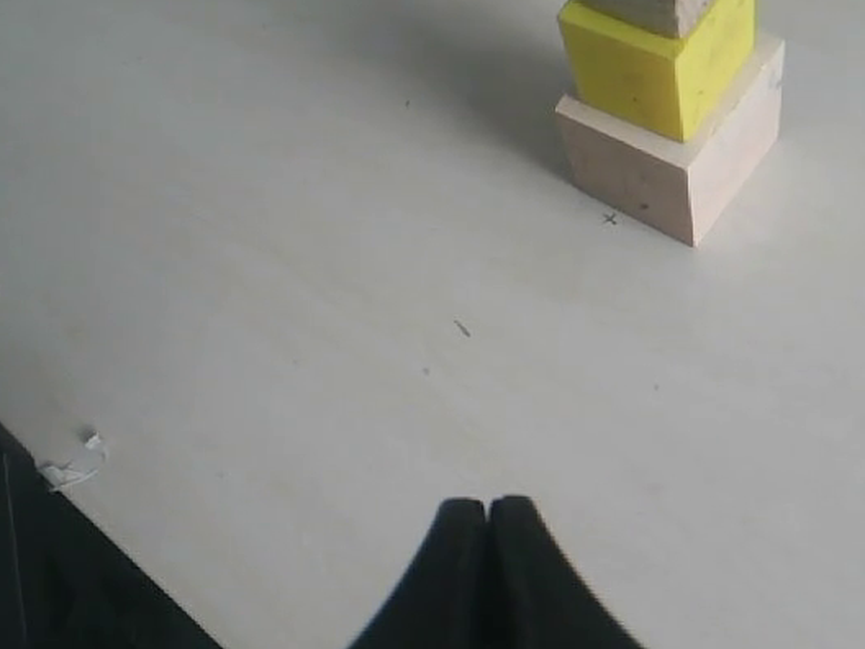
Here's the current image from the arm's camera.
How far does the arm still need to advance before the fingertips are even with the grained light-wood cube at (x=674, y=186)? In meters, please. 0.300 meters along the approach axis.
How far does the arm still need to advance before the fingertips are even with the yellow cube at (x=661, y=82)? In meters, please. 0.265 meters along the approach axis.
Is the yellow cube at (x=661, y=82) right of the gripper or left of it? Pretty sure it's right.
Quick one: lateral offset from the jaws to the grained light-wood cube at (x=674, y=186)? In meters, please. That's 0.099 meters right.
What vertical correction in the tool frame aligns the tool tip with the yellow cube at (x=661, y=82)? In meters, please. Around 0.054 meters up, I think.
